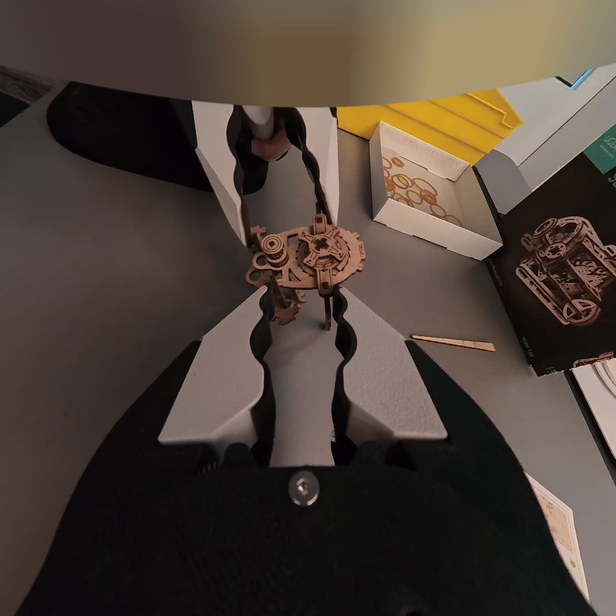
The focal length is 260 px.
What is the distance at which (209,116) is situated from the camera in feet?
0.508

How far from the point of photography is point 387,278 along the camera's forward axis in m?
0.275

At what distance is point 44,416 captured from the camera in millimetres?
134

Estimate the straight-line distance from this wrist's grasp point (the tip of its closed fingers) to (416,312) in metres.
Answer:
0.159

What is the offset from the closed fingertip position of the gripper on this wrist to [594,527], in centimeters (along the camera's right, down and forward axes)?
(23.8, 19.4, 6.0)

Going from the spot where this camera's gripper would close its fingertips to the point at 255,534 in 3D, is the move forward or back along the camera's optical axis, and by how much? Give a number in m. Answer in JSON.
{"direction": "back", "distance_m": 0.109}

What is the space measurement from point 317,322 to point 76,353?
0.159m

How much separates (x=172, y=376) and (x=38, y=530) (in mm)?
117

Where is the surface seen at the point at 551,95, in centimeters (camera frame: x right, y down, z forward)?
(214.0, -186.4, 226.7)

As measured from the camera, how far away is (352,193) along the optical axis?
32.9cm

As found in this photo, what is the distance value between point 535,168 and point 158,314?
3709mm

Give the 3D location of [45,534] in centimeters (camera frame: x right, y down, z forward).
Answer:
(-11.8, 10.2, 11.6)

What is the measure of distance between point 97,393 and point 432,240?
359mm

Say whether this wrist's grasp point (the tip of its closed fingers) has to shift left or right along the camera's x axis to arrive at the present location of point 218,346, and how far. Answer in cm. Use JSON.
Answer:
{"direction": "left", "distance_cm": 3.0}

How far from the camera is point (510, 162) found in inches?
24.05

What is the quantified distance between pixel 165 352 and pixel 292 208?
0.621ft

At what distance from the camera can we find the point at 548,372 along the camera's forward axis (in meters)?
0.265

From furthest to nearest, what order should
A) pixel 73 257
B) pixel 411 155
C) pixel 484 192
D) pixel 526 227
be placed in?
pixel 484 192, pixel 411 155, pixel 526 227, pixel 73 257

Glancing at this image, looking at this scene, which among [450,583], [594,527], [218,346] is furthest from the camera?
[594,527]

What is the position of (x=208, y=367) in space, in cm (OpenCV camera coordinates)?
(-3.1, 1.9, 8.2)

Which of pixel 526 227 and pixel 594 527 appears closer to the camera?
pixel 594 527

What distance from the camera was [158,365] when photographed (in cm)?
16.3

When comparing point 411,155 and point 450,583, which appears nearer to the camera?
point 450,583

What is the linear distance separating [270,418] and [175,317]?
95 mm

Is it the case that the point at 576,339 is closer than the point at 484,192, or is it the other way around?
the point at 576,339

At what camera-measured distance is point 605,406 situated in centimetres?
28.7

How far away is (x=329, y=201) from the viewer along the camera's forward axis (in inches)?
6.45
